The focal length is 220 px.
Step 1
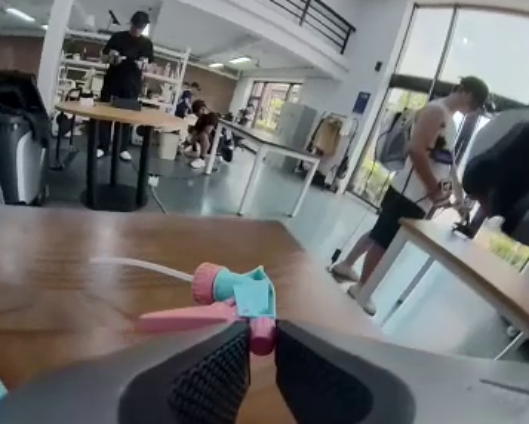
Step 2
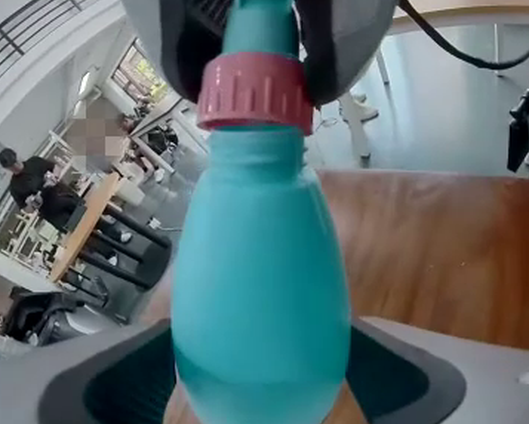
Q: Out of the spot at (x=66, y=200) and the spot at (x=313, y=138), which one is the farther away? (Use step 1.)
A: the spot at (x=313, y=138)
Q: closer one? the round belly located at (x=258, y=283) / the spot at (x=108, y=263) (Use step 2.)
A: the round belly located at (x=258, y=283)
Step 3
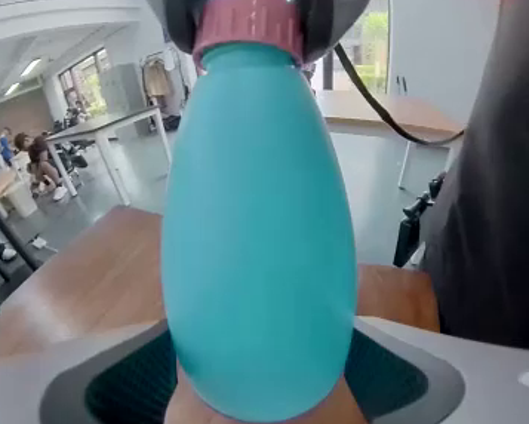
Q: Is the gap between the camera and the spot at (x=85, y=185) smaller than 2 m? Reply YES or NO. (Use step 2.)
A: NO
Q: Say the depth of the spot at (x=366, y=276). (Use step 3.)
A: 0.25 m
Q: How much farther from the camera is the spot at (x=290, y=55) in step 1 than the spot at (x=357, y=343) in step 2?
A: 4.02 m
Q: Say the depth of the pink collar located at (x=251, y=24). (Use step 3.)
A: 0.07 m
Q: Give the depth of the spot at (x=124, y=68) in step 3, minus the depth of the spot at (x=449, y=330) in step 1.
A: 2.18 m
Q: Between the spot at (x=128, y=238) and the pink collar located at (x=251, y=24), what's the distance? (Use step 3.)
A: 0.40 m
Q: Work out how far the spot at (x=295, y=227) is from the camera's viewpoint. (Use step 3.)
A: 0.07 m
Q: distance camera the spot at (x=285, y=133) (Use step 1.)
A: 5.28 m
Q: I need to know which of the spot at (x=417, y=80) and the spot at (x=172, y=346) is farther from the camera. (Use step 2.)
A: the spot at (x=417, y=80)
